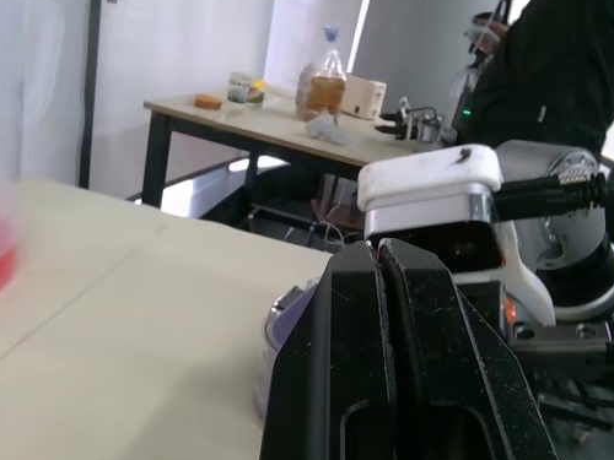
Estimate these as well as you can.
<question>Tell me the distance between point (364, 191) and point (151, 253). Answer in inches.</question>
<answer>17.8 in</answer>
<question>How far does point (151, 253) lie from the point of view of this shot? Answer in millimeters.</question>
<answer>562 mm</answer>
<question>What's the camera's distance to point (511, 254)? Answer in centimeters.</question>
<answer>16.0 cm</answer>
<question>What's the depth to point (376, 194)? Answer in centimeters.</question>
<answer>15.1 cm</answer>
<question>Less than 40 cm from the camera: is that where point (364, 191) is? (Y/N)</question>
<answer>Y</answer>
